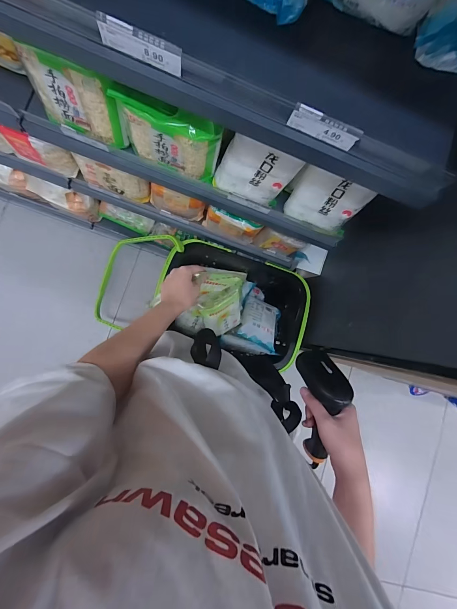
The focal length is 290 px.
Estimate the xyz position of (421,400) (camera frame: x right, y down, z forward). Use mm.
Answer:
(1078, 537, 1638)

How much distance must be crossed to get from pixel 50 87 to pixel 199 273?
0.45 metres

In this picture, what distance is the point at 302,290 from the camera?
1.09 m

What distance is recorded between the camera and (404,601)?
1542mm

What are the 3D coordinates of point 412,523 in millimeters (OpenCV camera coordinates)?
(1045, 1244, 1662)

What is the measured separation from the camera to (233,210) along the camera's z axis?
76.3cm

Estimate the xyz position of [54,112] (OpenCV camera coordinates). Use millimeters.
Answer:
(-371, -409, 624)

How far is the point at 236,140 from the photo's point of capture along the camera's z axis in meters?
0.58

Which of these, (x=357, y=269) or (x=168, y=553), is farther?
(x=357, y=269)

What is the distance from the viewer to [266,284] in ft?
4.25

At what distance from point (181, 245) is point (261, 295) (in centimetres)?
44.8

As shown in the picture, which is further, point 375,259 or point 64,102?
point 375,259

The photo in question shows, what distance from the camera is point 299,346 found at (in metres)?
1.08

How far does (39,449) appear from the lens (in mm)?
204

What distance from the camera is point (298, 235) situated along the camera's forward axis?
0.79 meters

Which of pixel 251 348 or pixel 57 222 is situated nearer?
pixel 251 348

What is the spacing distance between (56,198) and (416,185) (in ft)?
3.64

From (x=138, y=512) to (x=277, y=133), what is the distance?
19.08 inches

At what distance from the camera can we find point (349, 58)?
1.632 ft

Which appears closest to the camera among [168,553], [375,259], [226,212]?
[168,553]

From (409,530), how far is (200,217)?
2056 millimetres

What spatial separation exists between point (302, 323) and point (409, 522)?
1514mm

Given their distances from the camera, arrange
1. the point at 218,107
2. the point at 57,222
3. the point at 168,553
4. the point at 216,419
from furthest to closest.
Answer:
the point at 57,222, the point at 218,107, the point at 216,419, the point at 168,553
